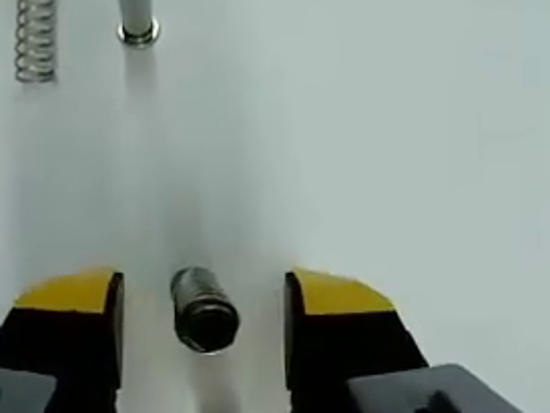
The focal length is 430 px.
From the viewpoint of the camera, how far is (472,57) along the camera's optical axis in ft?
0.630

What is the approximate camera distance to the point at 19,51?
13.7 centimetres

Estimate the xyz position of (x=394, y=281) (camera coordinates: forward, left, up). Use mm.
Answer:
(172, -50, -33)

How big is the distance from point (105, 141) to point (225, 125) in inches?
1.79

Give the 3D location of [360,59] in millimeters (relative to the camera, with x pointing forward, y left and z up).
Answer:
(174, -38, 61)

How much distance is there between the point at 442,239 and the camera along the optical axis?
0.587 ft

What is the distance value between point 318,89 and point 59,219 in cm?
11.2

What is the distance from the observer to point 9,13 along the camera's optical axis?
13.6cm

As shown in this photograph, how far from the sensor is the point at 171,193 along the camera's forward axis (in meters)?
0.151

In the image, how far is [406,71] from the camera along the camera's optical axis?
0.590ft

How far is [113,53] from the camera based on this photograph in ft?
0.483

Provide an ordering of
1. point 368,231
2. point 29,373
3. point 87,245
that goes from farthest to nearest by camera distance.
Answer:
point 368,231
point 87,245
point 29,373

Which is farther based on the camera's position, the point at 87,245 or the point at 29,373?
the point at 87,245

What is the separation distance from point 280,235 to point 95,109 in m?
0.084

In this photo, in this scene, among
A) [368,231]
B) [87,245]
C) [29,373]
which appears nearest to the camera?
[29,373]

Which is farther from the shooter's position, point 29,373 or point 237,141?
point 237,141

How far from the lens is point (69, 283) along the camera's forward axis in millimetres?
99

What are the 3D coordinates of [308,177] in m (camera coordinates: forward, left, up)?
(0.164, -0.013, 0.011)

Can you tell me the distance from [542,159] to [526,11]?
0.091m

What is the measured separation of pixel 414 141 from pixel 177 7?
116mm

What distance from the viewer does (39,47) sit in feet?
0.456

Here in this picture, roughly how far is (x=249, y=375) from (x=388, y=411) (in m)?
0.102
